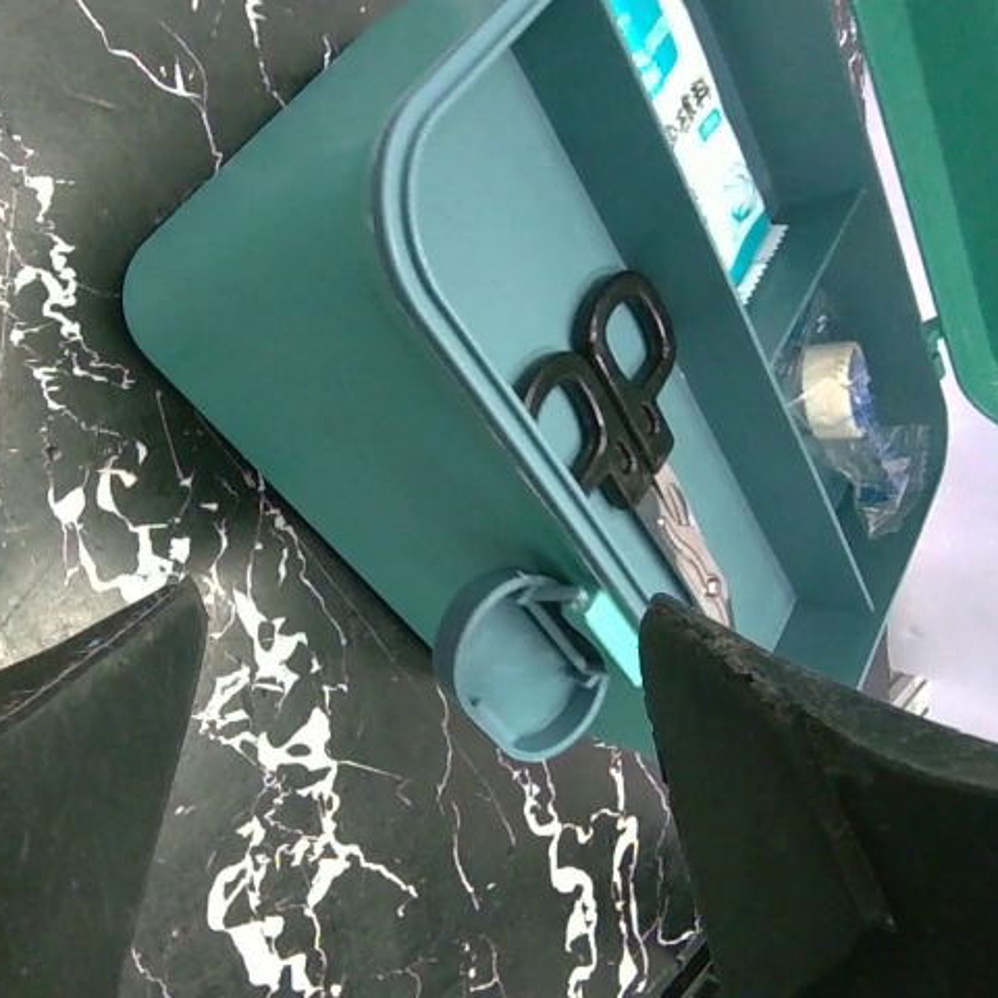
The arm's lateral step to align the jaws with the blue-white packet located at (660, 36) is 57 mm right.
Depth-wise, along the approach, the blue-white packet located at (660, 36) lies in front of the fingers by 130 mm.
